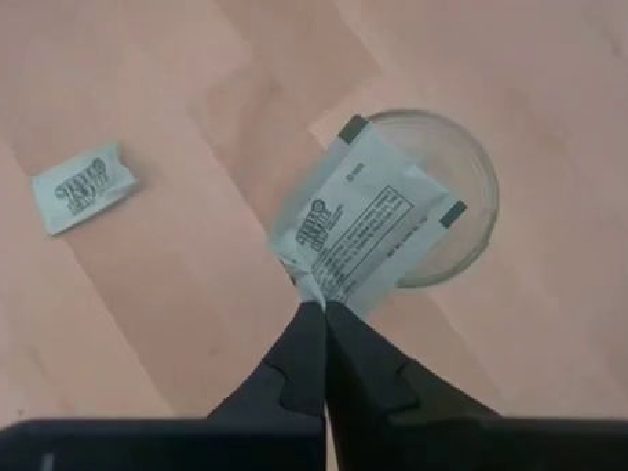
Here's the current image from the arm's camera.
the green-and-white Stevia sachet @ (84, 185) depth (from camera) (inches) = 9
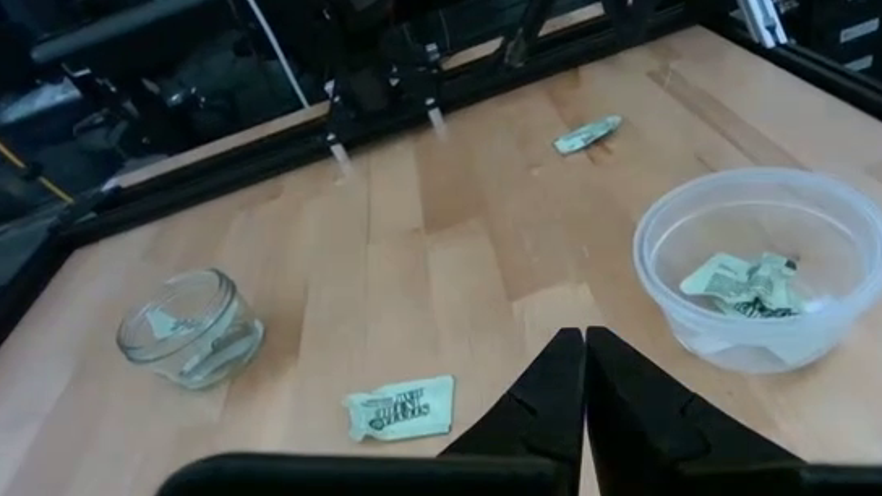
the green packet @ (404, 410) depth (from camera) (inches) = 11
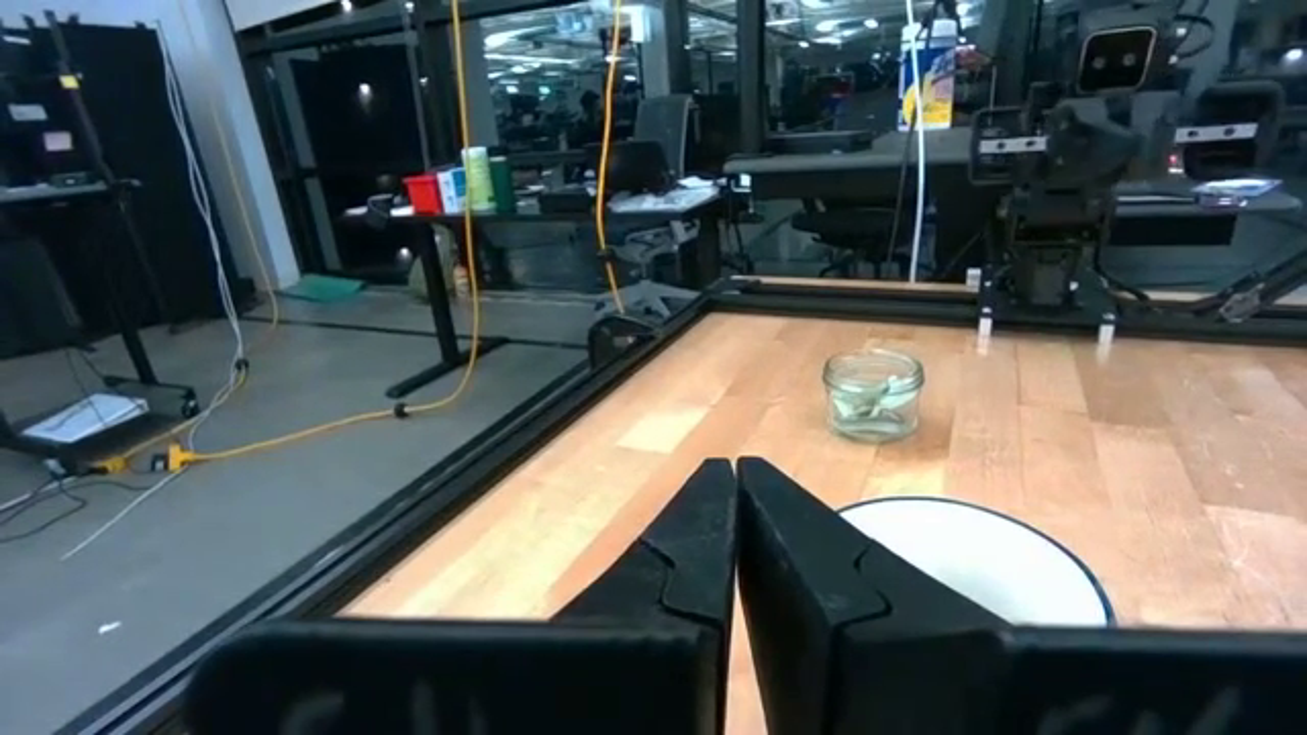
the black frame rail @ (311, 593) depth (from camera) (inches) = 14
